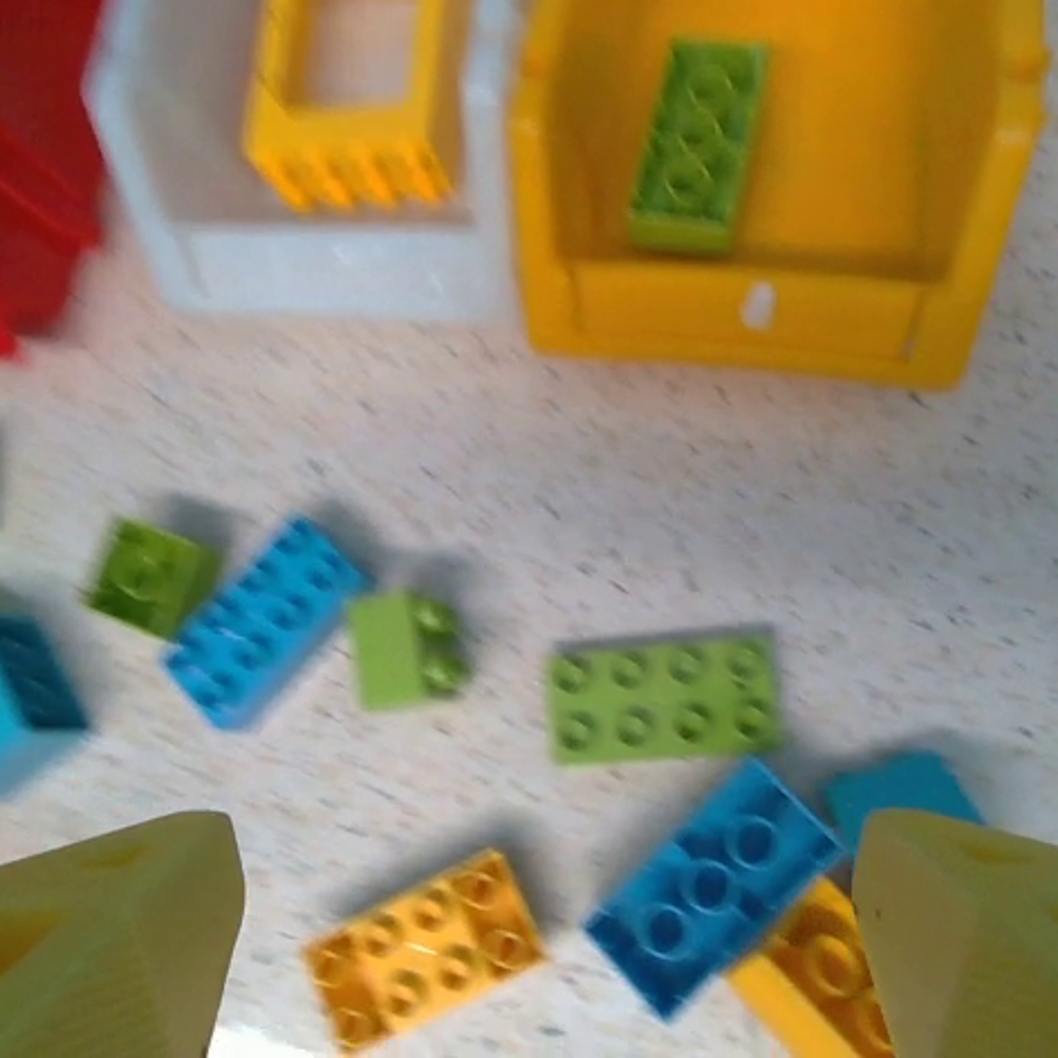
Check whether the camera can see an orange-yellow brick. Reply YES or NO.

YES

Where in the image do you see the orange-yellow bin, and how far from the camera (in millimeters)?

[619, 319], 245mm

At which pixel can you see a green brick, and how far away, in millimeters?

[698, 135], 268mm

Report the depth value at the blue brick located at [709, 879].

about 224mm

